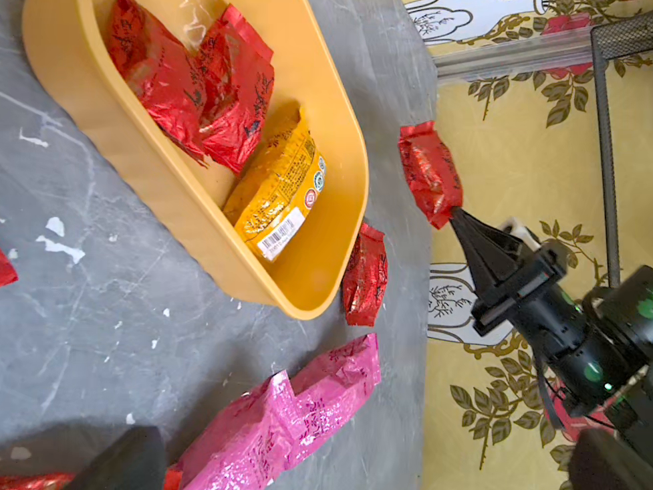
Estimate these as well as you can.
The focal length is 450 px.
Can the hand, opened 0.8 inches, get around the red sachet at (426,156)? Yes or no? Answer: no
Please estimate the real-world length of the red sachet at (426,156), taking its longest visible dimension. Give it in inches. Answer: I make the red sachet at (426,156) about 3.7 inches.
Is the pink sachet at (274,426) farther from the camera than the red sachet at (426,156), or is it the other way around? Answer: The red sachet, by depth.
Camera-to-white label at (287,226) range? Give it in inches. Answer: It's 13.2 inches away.
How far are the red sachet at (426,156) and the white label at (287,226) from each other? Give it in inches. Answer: It comes to 6.4 inches.
